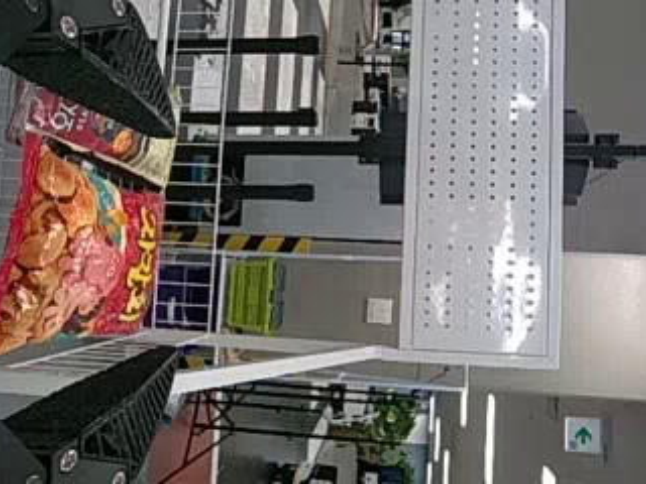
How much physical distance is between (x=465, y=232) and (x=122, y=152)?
40.5 centimetres

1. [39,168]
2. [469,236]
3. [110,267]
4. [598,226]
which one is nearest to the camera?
[39,168]

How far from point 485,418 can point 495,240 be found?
2973 mm

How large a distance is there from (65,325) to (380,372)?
193.9cm

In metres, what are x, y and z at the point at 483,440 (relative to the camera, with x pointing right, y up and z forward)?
(1.142, -1.415, 3.044)

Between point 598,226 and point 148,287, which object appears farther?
point 598,226

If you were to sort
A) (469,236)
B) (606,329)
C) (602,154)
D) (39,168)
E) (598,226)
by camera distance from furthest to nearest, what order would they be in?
(598,226)
(606,329)
(602,154)
(469,236)
(39,168)

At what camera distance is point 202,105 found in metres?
2.452

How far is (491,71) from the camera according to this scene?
554 mm

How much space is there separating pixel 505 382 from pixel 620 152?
1.212 metres

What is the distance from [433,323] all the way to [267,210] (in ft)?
6.279

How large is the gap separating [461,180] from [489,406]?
2.978m

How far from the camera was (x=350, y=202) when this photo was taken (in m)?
2.306

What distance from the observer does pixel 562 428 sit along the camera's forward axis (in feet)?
9.530

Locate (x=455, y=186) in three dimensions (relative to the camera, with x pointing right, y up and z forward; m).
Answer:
(0.168, 0.070, 0.547)

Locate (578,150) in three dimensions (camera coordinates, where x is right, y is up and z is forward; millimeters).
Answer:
(828, 298, 1366)

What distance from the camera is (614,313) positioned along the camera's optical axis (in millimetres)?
2000

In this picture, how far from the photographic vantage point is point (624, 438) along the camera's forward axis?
2.573m

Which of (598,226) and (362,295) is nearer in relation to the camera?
(362,295)

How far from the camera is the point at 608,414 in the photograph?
2.757 m

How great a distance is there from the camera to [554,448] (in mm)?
2899

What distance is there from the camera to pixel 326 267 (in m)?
2.269
